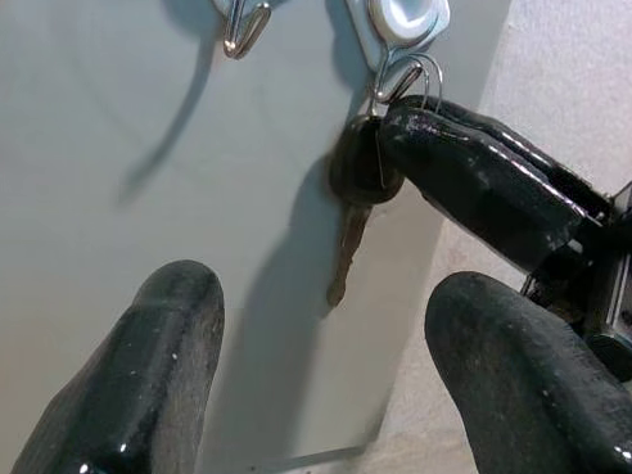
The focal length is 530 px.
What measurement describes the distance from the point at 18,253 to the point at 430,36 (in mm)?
156

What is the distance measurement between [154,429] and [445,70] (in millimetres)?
181

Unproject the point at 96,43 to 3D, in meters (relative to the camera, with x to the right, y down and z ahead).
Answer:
(-0.058, -0.051, 0.136)

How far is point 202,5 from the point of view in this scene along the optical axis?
0.148 meters

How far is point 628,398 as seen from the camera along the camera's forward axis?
6.5 cm

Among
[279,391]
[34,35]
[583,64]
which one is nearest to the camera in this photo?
[34,35]

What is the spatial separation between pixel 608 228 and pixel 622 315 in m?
0.029

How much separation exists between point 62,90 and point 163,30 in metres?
0.032

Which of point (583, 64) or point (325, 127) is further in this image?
point (583, 64)

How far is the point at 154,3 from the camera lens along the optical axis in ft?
0.460

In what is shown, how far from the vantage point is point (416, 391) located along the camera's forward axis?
0.871 ft

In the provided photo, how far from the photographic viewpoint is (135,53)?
14.2 centimetres

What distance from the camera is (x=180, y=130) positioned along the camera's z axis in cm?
15.5

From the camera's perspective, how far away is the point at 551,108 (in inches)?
10.08

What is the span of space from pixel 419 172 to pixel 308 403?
0.111 meters

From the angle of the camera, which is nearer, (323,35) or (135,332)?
(135,332)

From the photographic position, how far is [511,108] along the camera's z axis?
0.782ft

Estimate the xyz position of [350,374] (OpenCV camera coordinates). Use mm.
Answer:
(15, 61, 232)

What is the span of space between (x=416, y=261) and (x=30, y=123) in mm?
158

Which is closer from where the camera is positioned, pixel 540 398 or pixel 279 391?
pixel 540 398

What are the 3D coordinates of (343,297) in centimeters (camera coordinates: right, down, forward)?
(1.1, 2.5, 21.3)

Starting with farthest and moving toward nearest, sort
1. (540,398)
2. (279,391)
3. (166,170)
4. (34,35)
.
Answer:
(279,391)
(166,170)
(34,35)
(540,398)

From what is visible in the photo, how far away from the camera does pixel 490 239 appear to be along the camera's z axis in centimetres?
17.2
